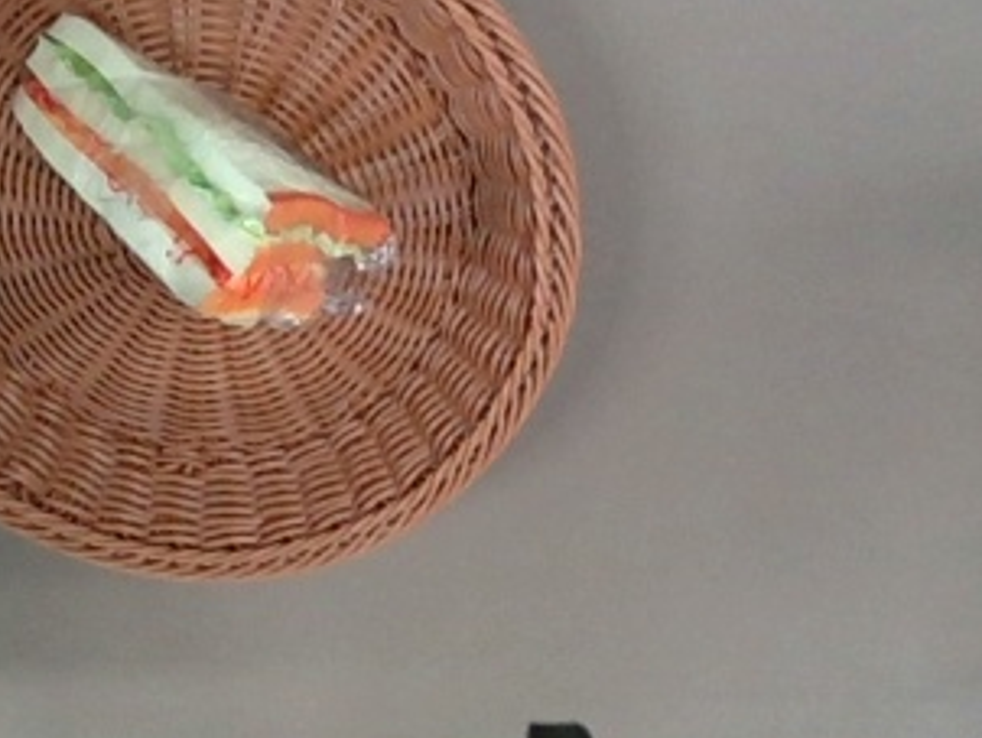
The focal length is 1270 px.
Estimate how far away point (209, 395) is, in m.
0.540
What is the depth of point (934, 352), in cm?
53.7
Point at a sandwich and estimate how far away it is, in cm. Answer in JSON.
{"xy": [258, 238], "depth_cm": 39.6}
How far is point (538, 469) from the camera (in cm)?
56.6
